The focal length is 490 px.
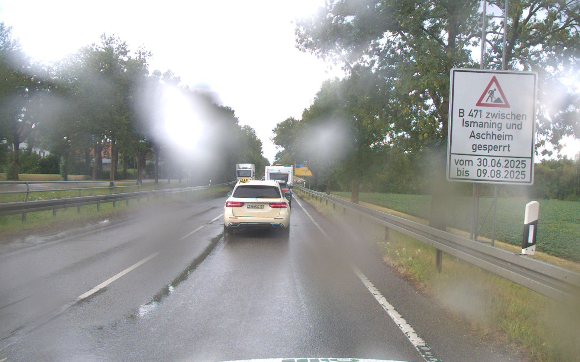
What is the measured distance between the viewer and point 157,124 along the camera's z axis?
51.4m

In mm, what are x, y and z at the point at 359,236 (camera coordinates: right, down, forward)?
(1676, 1427, 12549)

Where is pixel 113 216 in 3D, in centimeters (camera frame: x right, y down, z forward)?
(-706, 142, 1900)

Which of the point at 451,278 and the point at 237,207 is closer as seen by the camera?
the point at 451,278

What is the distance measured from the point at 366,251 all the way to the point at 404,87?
14.3 feet

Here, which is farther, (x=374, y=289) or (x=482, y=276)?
(x=482, y=276)

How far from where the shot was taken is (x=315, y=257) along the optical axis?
382 inches

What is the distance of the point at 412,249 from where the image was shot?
10949mm

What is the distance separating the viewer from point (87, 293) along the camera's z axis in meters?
6.31

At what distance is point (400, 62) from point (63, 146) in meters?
58.9

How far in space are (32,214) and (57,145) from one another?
4988cm

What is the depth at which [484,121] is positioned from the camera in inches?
434

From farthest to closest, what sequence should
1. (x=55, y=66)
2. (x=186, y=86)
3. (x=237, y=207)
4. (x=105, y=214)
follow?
(x=186, y=86), (x=55, y=66), (x=105, y=214), (x=237, y=207)

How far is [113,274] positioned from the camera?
24.8 feet

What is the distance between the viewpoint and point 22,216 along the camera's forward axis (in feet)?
51.4

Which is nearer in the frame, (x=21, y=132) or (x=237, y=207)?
(x=237, y=207)

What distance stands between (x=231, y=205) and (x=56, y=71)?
45286 mm

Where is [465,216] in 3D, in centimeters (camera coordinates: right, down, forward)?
(1376, 298, 3921)

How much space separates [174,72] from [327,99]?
96.7 feet

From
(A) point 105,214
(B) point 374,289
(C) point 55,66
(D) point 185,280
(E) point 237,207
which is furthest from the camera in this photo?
(C) point 55,66

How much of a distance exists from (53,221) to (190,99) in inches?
1658

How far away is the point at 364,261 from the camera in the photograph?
30.4 feet

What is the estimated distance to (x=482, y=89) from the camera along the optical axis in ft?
36.7
